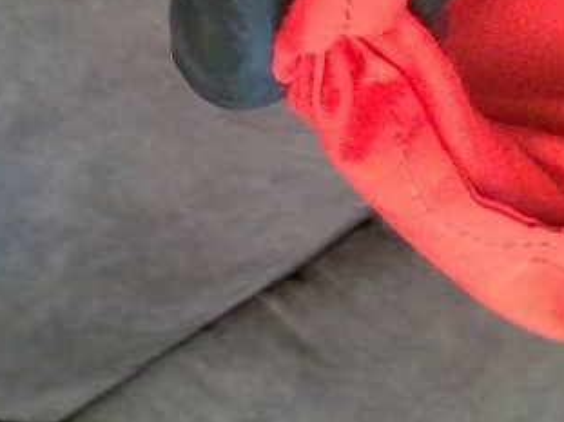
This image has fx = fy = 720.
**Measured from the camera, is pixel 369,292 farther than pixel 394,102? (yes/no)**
yes

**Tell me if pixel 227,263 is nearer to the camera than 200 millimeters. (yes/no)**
no

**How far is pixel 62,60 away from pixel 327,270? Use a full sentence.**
The direct distance between pixel 62,60 and pixel 327,270 works out to 219 millimeters.

